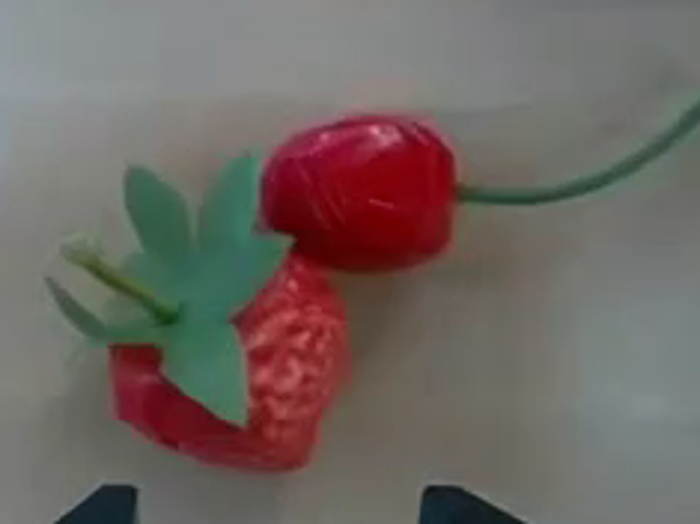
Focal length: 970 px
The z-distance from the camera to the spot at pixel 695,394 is 0.163 m.
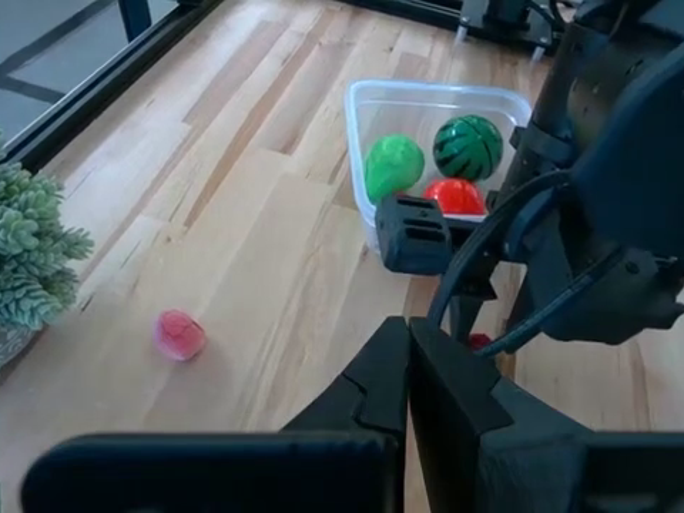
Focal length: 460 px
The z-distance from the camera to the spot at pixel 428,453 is 0.083 m.
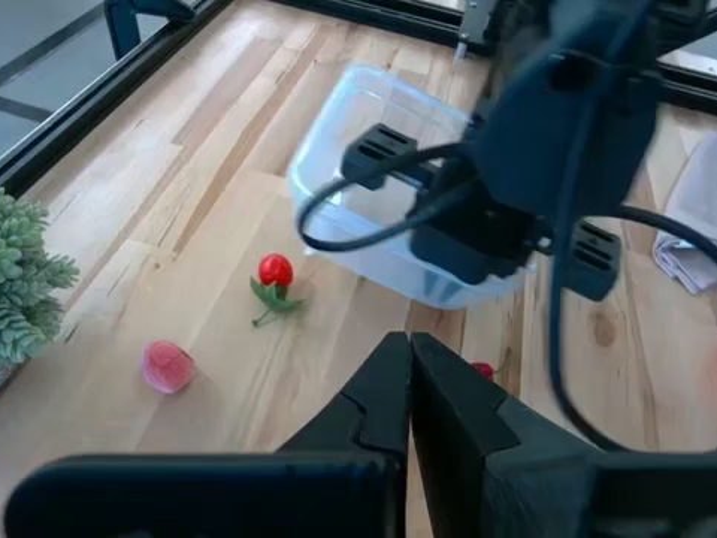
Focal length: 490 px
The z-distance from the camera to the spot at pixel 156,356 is 0.295 m.
